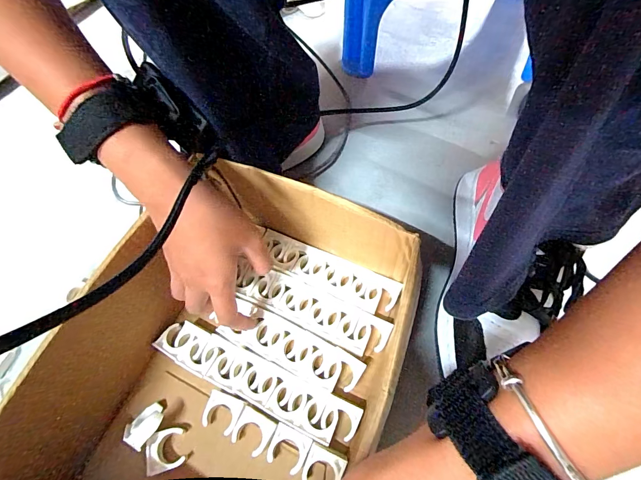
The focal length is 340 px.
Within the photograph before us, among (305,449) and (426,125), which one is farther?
(426,125)

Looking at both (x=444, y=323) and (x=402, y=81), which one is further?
(x=402, y=81)

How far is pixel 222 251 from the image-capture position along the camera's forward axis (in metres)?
0.262

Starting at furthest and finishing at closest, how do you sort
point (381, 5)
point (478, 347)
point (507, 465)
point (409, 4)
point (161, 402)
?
1. point (409, 4)
2. point (381, 5)
3. point (161, 402)
4. point (478, 347)
5. point (507, 465)

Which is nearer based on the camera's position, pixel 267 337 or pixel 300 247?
pixel 267 337

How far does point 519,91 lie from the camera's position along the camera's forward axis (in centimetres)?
47.5

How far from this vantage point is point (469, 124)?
0.465 metres

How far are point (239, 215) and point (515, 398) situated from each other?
8.14 inches

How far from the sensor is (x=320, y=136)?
45.9 centimetres

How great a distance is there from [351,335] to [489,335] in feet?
0.412

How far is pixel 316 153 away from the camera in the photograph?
45.7 centimetres

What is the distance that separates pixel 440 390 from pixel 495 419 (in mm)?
33

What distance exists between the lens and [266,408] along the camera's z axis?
30.9 centimetres

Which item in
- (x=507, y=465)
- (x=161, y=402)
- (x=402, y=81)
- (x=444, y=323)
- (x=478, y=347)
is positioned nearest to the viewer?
(x=507, y=465)

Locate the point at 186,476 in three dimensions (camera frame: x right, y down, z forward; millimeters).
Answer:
(-119, 210, 304)

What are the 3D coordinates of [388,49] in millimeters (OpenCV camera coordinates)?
(109, -309, 554)

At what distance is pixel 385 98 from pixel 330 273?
30.3 centimetres

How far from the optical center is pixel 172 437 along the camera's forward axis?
0.315m

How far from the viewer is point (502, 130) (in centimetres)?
45.2

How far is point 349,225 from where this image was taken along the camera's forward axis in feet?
0.998

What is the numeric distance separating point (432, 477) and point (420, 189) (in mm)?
338

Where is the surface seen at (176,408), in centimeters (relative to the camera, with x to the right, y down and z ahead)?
(-13.7, 16.0, 32.7)

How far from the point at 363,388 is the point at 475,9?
0.614 meters
